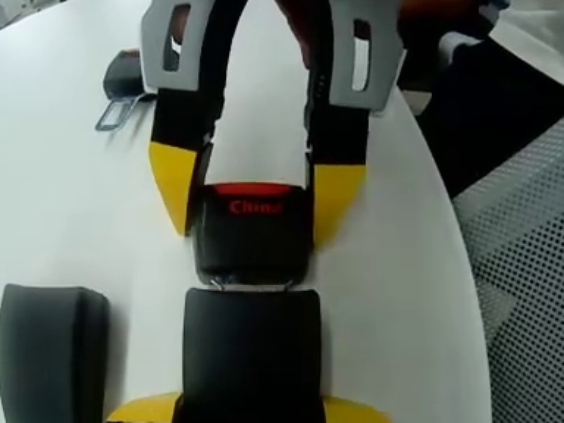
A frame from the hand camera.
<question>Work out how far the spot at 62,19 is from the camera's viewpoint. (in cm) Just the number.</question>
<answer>28.4</answer>
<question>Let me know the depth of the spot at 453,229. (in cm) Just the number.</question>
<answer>17.2</answer>
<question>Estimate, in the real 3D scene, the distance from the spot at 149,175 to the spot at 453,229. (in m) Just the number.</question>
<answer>0.183</answer>
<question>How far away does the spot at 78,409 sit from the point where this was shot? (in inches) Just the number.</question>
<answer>3.3</answer>
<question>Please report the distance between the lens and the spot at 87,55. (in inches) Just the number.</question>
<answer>9.0</answer>
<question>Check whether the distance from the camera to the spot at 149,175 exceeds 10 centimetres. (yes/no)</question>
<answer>Yes.</answer>
